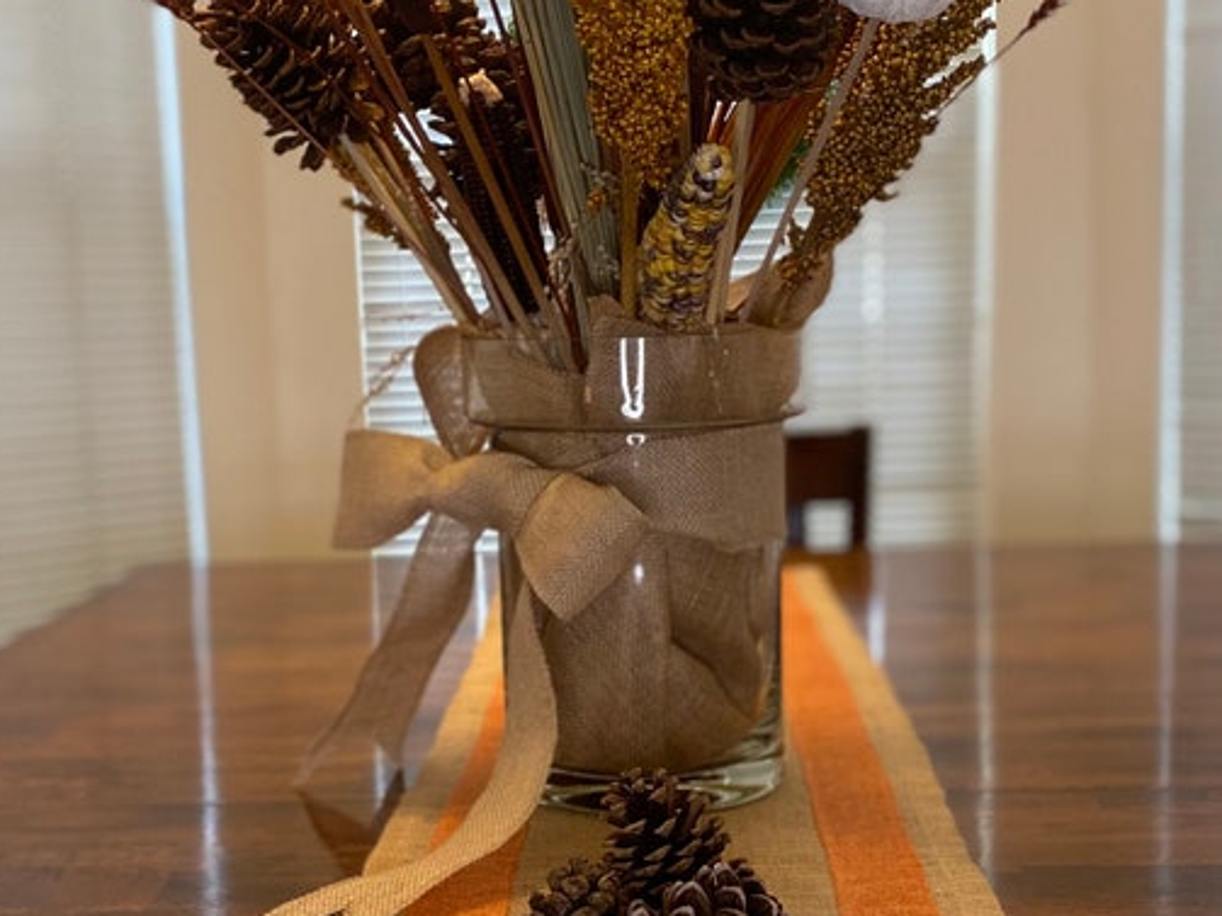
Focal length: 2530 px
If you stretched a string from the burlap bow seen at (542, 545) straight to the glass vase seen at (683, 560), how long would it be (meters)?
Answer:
0.069
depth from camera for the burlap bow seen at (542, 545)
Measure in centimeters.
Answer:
97.2
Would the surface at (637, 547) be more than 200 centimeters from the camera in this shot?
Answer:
No.
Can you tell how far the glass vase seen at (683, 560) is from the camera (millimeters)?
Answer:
1011
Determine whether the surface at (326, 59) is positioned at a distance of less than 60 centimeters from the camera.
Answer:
No.
